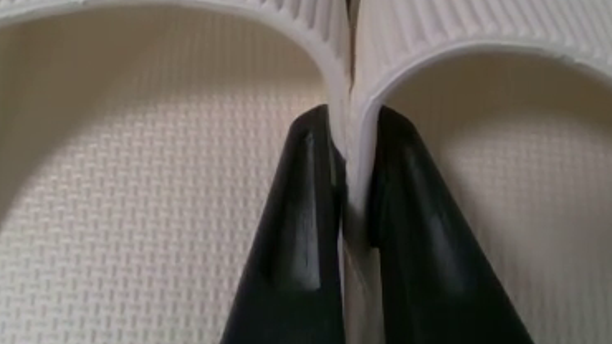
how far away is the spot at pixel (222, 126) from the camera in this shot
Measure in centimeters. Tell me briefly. Around 21.8 cm.
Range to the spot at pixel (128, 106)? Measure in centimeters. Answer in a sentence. It's about 22.4 cm away.
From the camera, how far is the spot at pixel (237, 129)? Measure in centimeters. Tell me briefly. 21.7 cm, roughly.
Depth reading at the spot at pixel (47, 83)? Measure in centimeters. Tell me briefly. Close to 21.0 cm.
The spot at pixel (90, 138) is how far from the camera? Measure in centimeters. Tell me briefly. 21.9 cm from the camera.
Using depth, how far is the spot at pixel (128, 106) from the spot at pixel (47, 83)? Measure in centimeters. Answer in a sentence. I get 3.1 cm.
